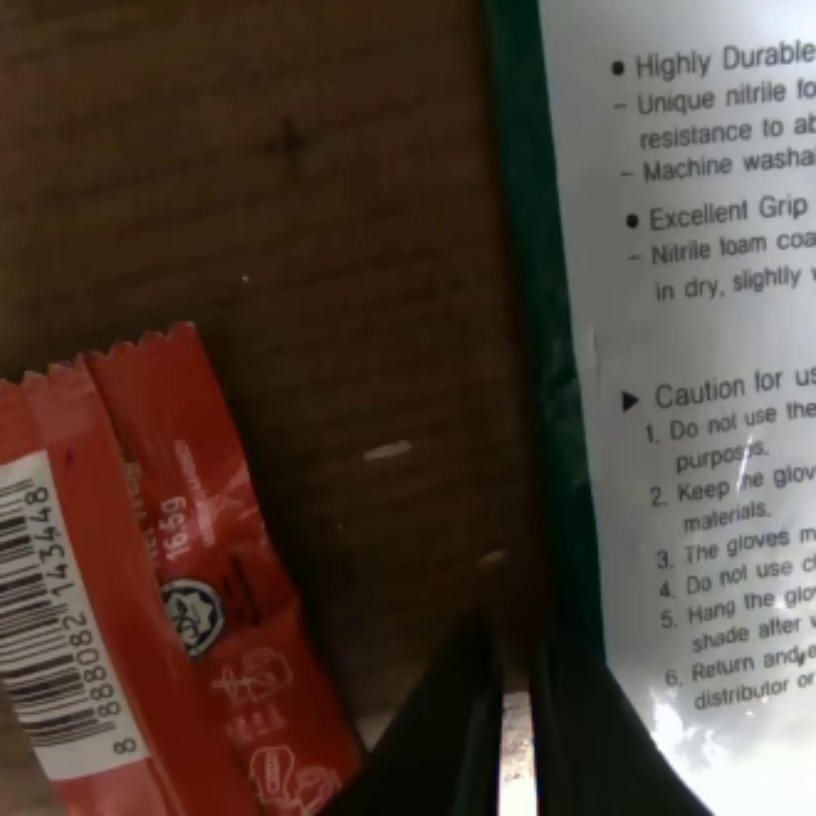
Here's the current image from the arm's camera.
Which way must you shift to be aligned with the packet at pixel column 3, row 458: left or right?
left
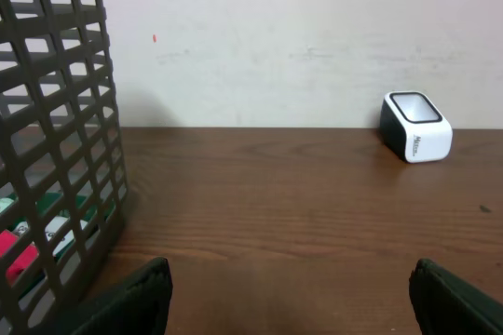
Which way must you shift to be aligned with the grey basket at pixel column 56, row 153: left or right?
left
